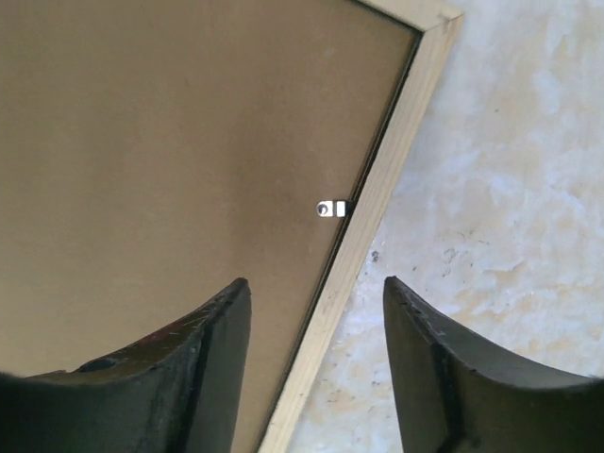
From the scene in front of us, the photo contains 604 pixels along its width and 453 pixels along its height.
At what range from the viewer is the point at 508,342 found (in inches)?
10.01

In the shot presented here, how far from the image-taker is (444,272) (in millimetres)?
239

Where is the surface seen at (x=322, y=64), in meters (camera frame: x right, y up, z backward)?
(0.011, 0.082, -0.206)

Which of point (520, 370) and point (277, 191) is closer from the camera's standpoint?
point (520, 370)

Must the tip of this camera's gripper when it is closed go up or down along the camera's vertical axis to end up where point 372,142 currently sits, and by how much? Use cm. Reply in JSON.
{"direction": "up", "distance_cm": 6.5}

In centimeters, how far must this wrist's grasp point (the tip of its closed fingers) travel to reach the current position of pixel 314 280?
7.9

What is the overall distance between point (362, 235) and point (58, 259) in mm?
155

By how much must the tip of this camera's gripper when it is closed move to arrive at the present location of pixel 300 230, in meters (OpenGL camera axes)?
(-0.006, 0.019, -0.072)

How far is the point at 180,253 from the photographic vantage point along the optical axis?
21.3 centimetres

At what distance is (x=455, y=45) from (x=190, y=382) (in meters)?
0.209

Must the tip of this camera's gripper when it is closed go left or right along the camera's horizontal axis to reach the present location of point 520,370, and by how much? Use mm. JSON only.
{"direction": "right", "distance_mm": 32}

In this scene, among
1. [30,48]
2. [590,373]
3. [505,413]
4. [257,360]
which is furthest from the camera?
[590,373]

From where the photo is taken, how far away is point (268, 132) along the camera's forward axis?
0.683 ft

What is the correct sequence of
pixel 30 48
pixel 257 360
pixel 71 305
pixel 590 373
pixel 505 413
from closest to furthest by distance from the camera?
1. pixel 505 413
2. pixel 30 48
3. pixel 71 305
4. pixel 257 360
5. pixel 590 373

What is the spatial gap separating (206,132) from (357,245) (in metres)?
0.098

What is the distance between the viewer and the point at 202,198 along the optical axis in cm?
20.9

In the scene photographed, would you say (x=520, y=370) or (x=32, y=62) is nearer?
(x=520, y=370)

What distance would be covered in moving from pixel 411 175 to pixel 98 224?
165mm

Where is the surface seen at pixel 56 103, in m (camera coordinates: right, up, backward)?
(-0.114, 0.058, -0.197)

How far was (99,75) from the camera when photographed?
0.645 feet

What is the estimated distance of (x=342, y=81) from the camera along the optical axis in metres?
0.208

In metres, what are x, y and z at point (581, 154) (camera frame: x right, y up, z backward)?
(0.167, 0.043, -0.231)

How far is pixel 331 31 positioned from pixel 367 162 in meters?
0.068

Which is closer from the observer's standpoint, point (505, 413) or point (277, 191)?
point (505, 413)

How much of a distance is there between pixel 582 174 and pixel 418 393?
211 mm

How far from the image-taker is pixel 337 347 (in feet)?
0.800

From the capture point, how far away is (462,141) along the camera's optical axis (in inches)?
8.77
